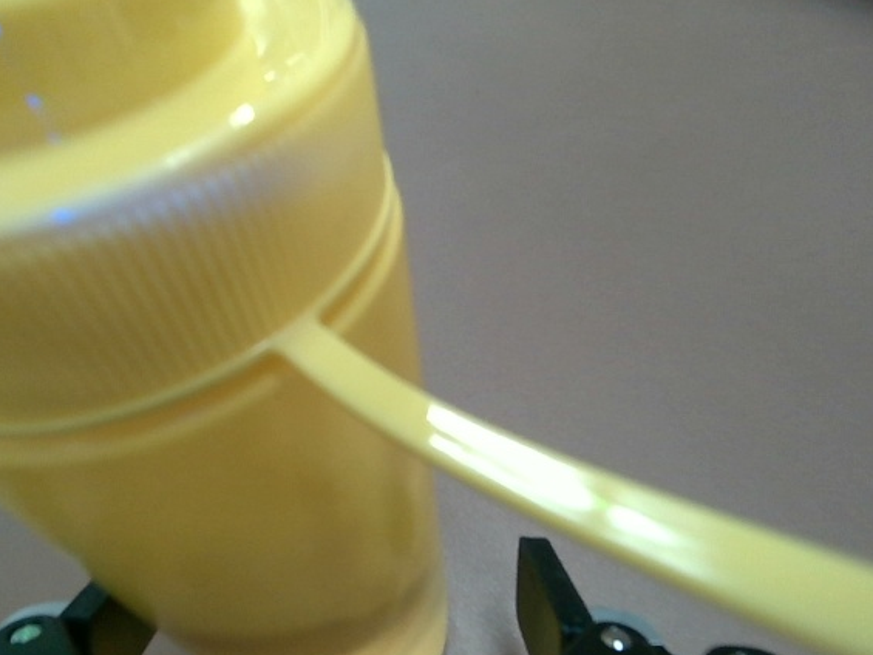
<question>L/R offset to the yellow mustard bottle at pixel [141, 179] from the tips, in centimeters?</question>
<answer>1.6 to the left</answer>
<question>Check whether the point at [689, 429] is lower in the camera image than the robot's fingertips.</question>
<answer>no</answer>
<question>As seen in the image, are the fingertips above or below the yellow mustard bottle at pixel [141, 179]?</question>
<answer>below</answer>
